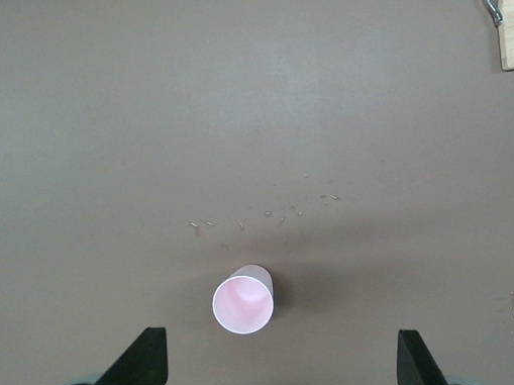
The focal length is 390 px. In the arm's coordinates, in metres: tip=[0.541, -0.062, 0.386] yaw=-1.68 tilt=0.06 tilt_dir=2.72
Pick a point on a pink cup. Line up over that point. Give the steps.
Pink cup: pixel (241, 302)
Where the gripper would land: (306, 194)
Error right in the picture ≈ -0.096 m
Error up in the picture ≈ -0.149 m
Picture right, in the arm's axes = (cos(yaw), sin(yaw)) = (cos(-1.68), sin(-1.68)) = (-0.109, -0.994)
Picture up, in the arm's axes = (-sin(yaw), cos(yaw)) = (0.994, -0.109)
Move = error right · picture right + error up · picture up = -0.096 · (-0.109, -0.994) + (-0.149) · (0.994, -0.109) = (-0.138, 0.112) m
Goal = tip + move = (0.541, -0.062) + (-0.138, 0.112) = (0.403, 0.050) m
Distance to move = √((-0.138)² + 0.112²) = 0.178 m
Already lined up (within 0.02 m)? 0.178 ≥ 0.02, so no
